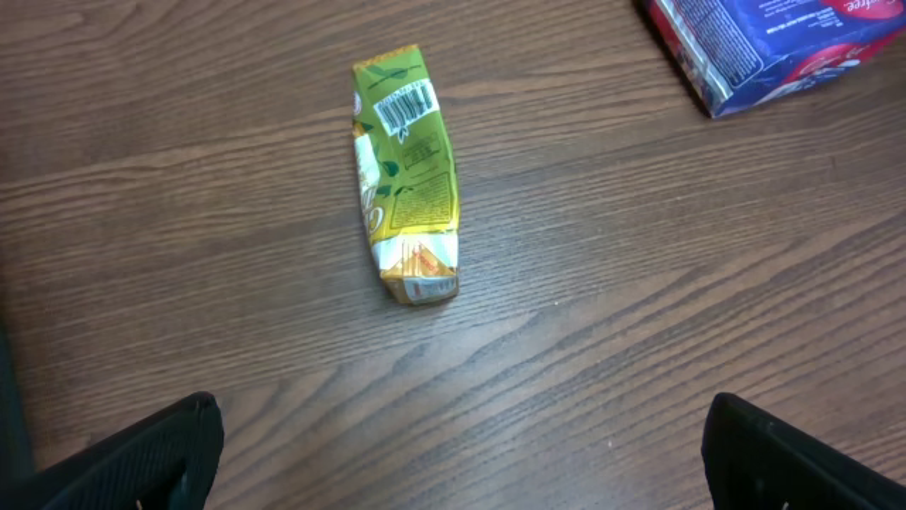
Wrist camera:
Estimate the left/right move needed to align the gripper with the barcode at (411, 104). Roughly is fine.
2 centimetres to the left

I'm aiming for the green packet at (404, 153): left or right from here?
Left

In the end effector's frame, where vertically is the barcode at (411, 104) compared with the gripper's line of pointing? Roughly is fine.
4 centimetres up

